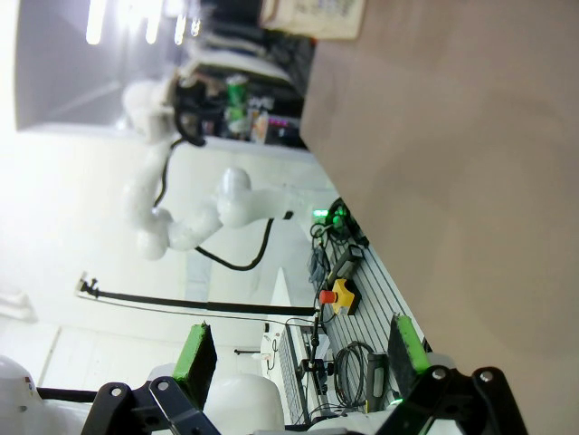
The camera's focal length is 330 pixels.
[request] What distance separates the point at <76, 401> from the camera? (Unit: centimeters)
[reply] 39.1
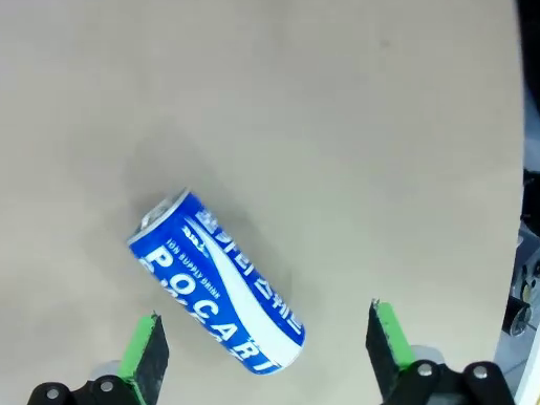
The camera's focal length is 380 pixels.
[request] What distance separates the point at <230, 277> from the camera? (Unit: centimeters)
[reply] 21.0
